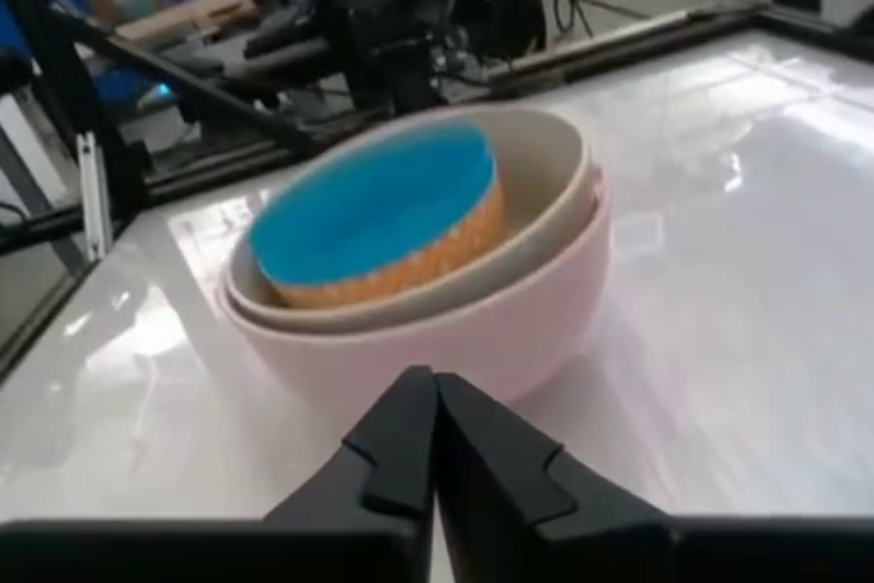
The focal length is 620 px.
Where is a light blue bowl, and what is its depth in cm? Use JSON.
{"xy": [319, 236], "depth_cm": 31.5}
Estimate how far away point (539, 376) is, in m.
0.260
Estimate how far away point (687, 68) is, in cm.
68.2
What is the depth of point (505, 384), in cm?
25.1
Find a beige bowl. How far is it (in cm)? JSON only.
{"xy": [545, 160], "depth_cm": 31.1}
